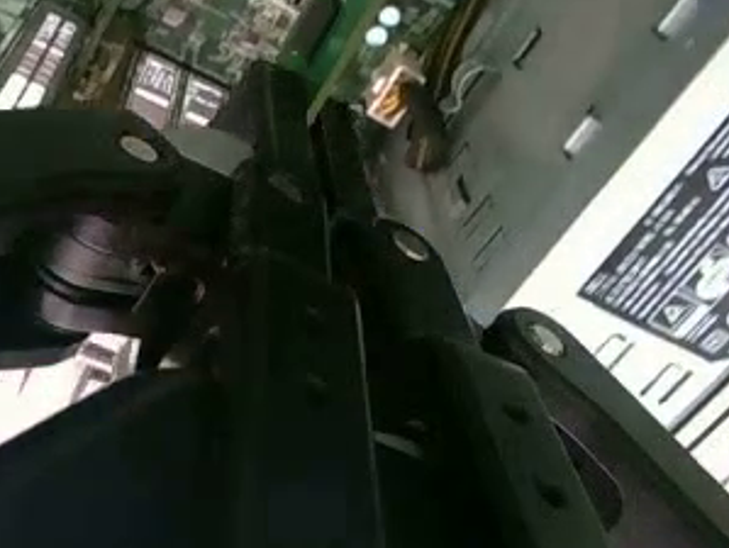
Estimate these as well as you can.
Say the depth of the surface at 705,3. Reply in plain English.

The camera is separated from the surface at 705,3 by 9.5 in.

Camera distance of the surface at 113,261? Reply in plain English.

The camera sees the surface at 113,261 at a depth of 4.3 in.

Which is nearest the camera out of the surface at 76,42 and the surface at 513,349? Reply in plain English.

Comparing how far the surface at 76,42 and the surface at 513,349 are from the camera, the nearer is the surface at 513,349.

